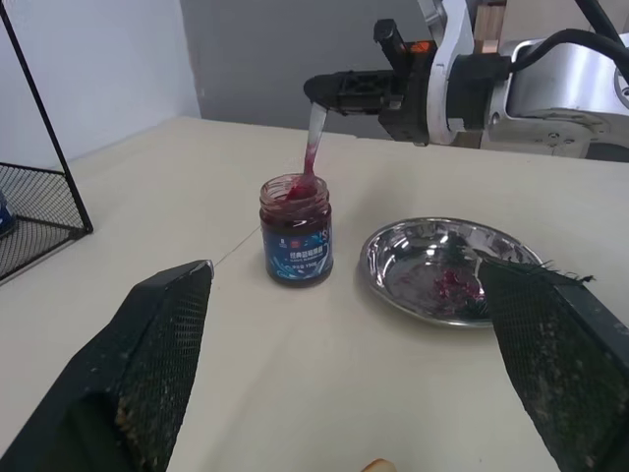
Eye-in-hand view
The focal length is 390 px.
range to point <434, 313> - 11 inches
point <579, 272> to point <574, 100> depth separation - 5 inches
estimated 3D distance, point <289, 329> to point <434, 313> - 4 inches
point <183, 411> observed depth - 3 inches
